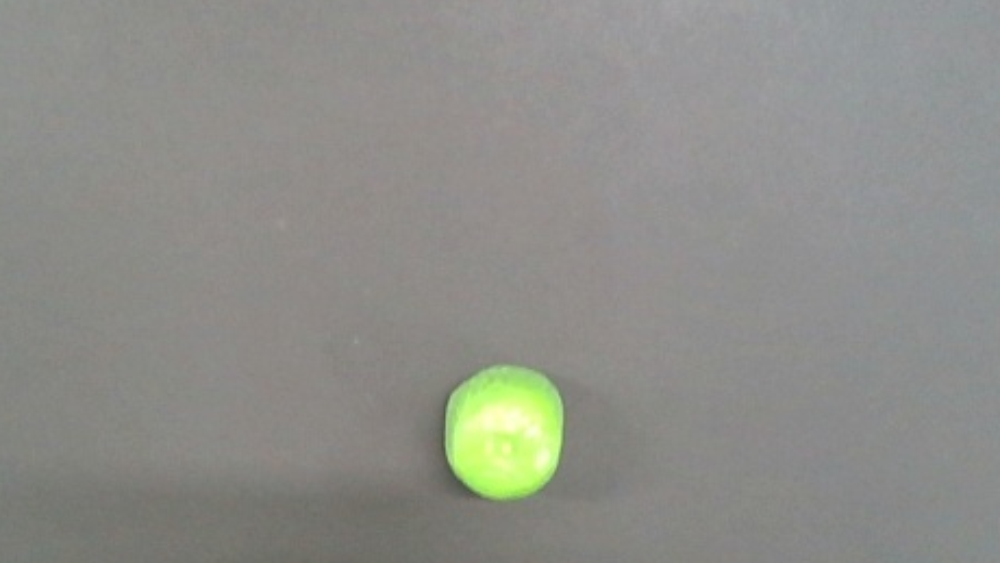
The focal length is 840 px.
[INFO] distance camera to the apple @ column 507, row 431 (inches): 18
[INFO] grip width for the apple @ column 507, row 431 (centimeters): 7
